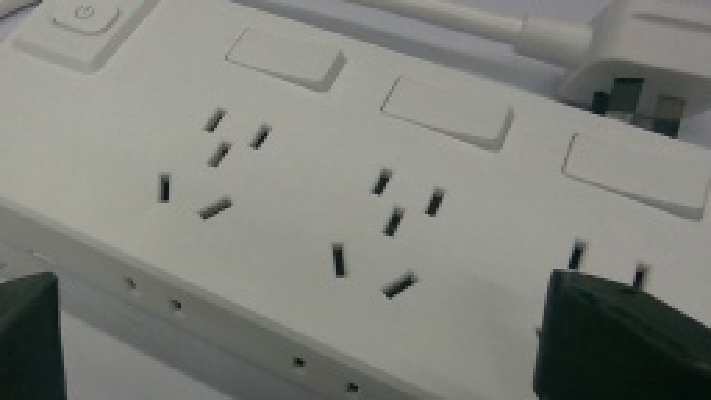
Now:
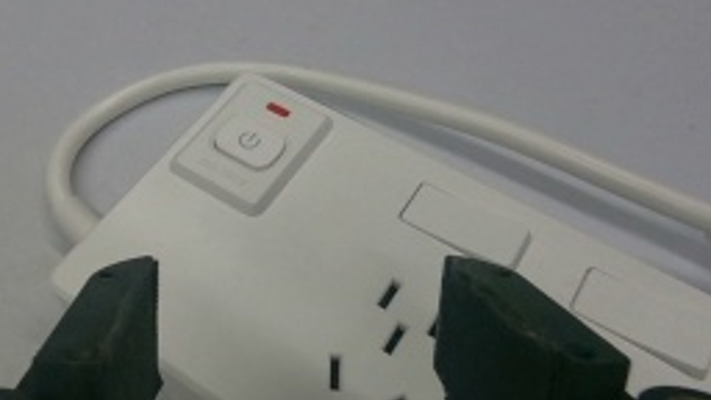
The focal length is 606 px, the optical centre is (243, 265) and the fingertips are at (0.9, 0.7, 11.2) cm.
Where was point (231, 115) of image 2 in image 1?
out of view
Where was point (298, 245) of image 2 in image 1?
[131, 92]
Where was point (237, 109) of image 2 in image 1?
out of view
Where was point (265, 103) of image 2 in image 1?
out of view
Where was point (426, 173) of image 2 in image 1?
[250, 21]
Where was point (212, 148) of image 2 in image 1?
[51, 23]
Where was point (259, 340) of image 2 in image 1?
[93, 171]
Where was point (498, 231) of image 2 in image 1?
[314, 57]
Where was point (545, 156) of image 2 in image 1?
out of view
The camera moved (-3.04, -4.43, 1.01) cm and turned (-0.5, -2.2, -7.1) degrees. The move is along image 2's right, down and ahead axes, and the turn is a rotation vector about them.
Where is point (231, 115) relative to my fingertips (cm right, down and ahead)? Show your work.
Match in image 1: out of view, so can't triangulate
Depth: about 16.6 cm
Right of the camera = (x - centre x) * depth / focal length = (231 - 243) * 16.6 / 606 = -0.3 cm
Down from the camera = (y - centre y) * depth / focal length = (115 - 265) * 16.6 / 606 = -4.1 cm
Offset = (right, down, depth) - fingertips = (-0.3, -4.1, 16.6) - (0.9, 0.7, 11.2) = (-1.2, -4.8, 5.4) cm
Between the fingers? no
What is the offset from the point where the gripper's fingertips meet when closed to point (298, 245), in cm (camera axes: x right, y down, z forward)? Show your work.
Match in image 1: (131, 92)
Lens distortion: small
Without the rotation = (131, 92) rotated by (0.5, 2.2, 7.1) degrees = (177, 76)
Parallax in y = 76 - 245 = -169 px
Pixels from centre = 76 - 265 = -189 px
Depth = (focal length * move down - pixels from centre * move ahead) / parallax = (606 * (-4.43) - (-189) * 1.01) / (-169) = (-2684.58 - (-190.89)) / (-169) = -2493.69 / (-169) = 14.8 cm
Right of the camera = (x - centre x) * depth / focal length = (298 - 243) * 14.8 / 606 = 1.3 cm
Down from the camera = (y - centre y) * depth / focal length = (245 - 265) * 14.8 / 606 = -0.5 cm
Offset = (right, down, depth) - fingertips = (1.3, -0.5, 14.8) - (0.9, 0.7, 11.2) = (0.4, -1.2, 3.6) cm
Between the fingers? no
